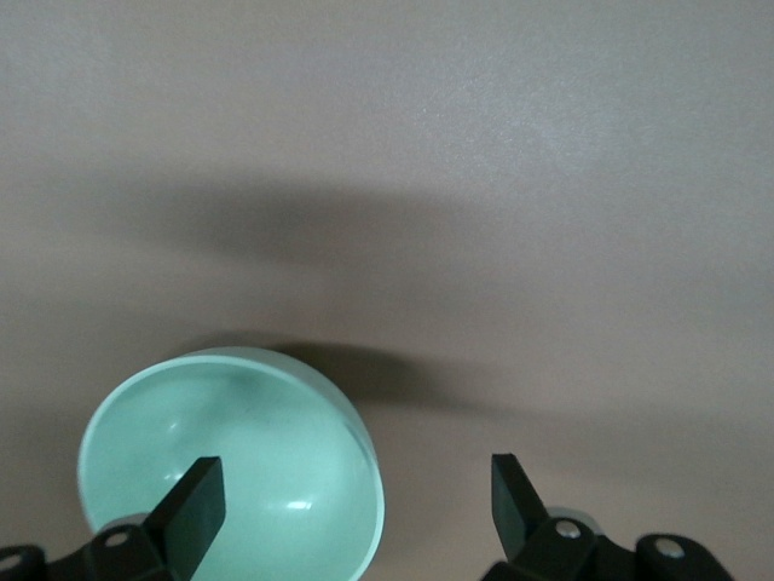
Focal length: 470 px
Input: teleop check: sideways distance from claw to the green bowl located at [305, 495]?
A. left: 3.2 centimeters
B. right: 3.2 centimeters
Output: A
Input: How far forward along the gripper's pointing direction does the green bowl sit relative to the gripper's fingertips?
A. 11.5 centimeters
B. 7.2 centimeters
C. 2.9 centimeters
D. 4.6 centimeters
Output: B
